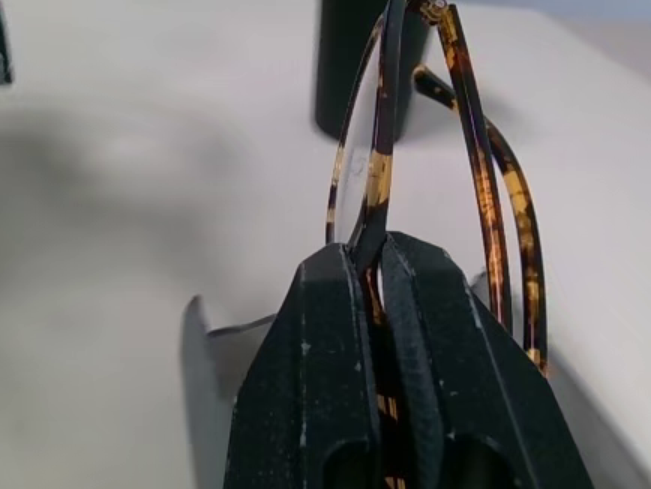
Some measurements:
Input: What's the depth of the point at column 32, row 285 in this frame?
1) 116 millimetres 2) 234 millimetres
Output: 2) 234 millimetres
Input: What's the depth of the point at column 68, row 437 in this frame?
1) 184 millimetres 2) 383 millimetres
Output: 1) 184 millimetres
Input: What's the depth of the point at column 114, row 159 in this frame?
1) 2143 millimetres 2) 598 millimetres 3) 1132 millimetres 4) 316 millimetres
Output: 4) 316 millimetres
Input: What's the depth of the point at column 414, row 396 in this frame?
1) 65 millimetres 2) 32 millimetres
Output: 1) 65 millimetres
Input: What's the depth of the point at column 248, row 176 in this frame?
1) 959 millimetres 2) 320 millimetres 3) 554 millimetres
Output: 2) 320 millimetres
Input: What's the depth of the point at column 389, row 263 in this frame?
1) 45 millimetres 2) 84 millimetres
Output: 2) 84 millimetres
